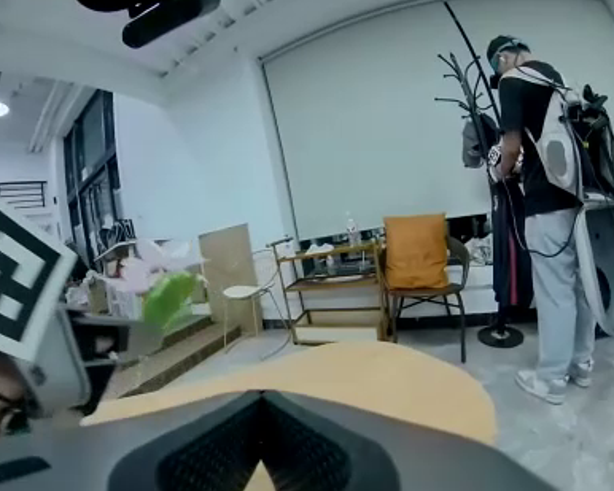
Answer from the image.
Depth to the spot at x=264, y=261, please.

The depth is 2.021 m.

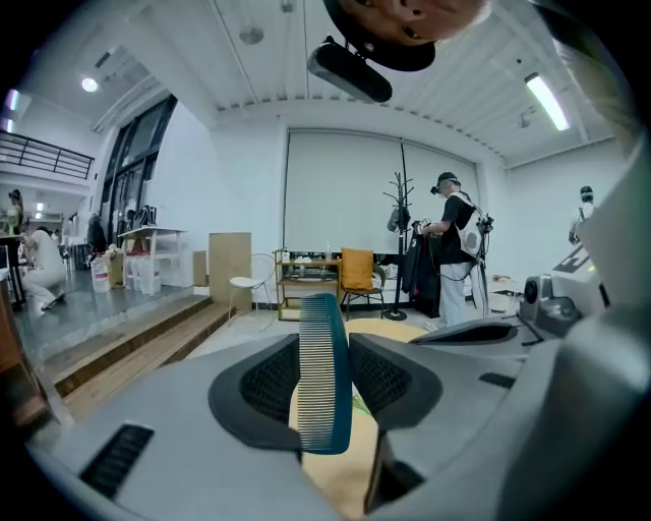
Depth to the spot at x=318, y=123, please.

The depth is 1.744 m.

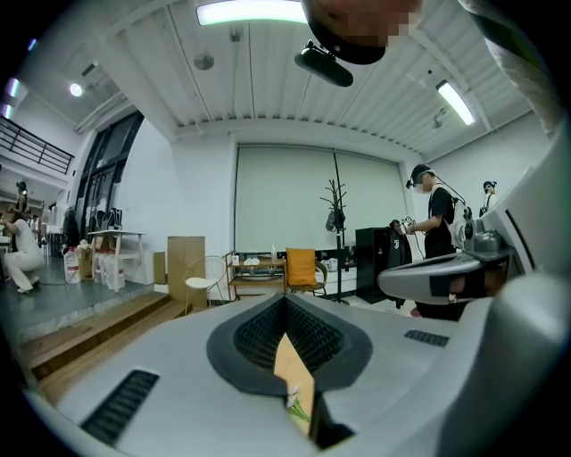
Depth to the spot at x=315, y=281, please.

The depth is 1.548 m.

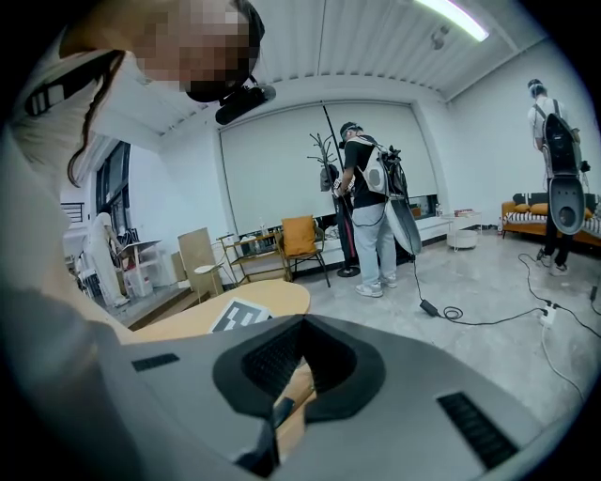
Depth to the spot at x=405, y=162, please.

The depth is 1.799 m.

